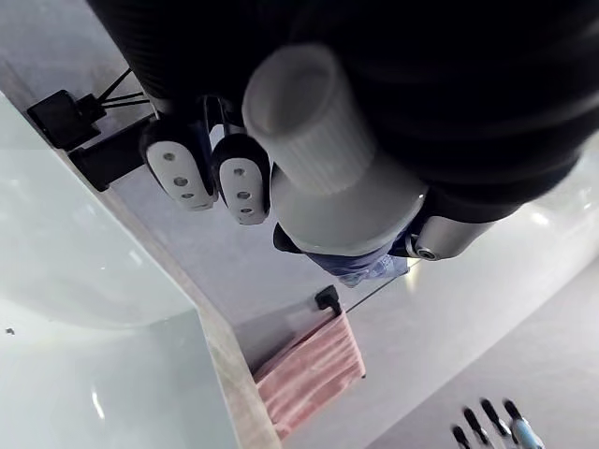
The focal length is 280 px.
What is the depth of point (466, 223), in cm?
7.9
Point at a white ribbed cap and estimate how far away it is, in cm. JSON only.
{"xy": [302, 116], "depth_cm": 5.0}
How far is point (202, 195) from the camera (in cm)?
11.0
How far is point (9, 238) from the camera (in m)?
0.222
